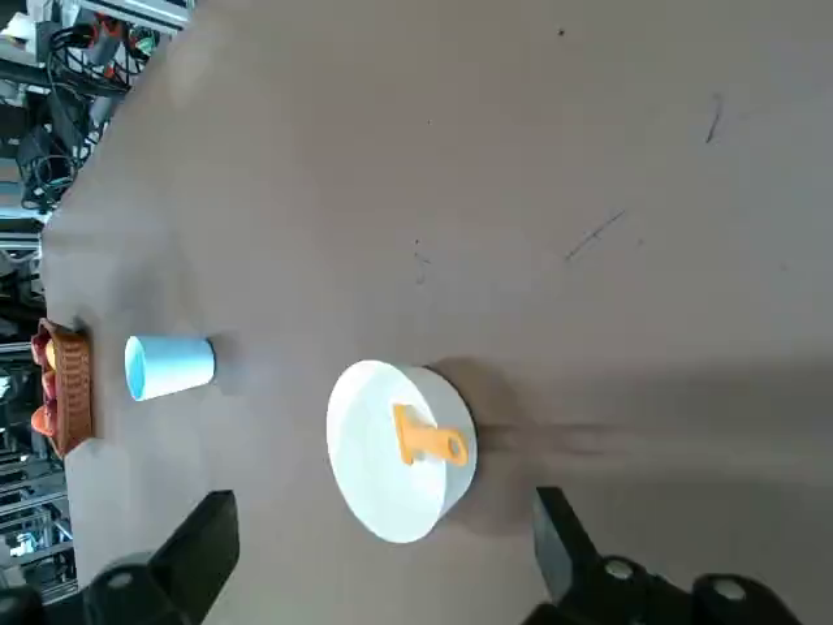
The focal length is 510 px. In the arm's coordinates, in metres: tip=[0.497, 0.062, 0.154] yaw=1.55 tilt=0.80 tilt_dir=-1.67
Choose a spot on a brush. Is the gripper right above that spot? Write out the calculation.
Brush: pixel (427, 438)
Spot straight below the gripper: (612, 404)
Gap right in the image ≈ -0.093 m
Gap up in the image ≈ -0.028 m
Image right, in the arm's axes = (cos(yaw), sin(yaw)) = (cos(1.55), sin(1.55)) = (0.021, 1.000)
Image up, in the arm's axes = (-sin(yaw), cos(yaw)) = (-1.000, 0.021)
Move = gap right × image right + gap up × image up = -0.093 × (0.021, 1.000) + (-0.028) × (-1.000, 0.021) = (0.026, -0.094) m
New position = tip + move = (0.497, 0.062) + (0.026, -0.094) = (0.523, -0.032) m
Length of the move = √(0.026² + (-0.094)²) = 0.098 m
Lined up (within 0.02 m)? 0.098 ≥ 0.02, so no
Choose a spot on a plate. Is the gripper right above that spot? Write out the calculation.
Plate: pixel (378, 456)
Spot straight below the gripper: (612, 404)
Gap right in the image ≈ -0.163 m
Gap up in the image ≈ -0.060 m
Image right, in the arm's axes = (cos(yaw), sin(yaw)) = (cos(1.55), sin(1.55)) = (0.021, 1.000)
Image up, in the arm's axes = (-sin(yaw), cos(yaw)) = (-1.000, 0.021)
Move = gap right × image right + gap up × image up = -0.163 × (0.021, 1.000) + (-0.060) × (-1.000, 0.021) = (0.057, -0.164) m
New position = tip + move = (0.497, 0.062) + (0.057, -0.164) = (0.554, -0.102) m
Length of the move = √(0.057² + (-0.164)²) = 0.174 m
Lined up (within 0.02 m)? 0.174 ≥ 0.02, so no
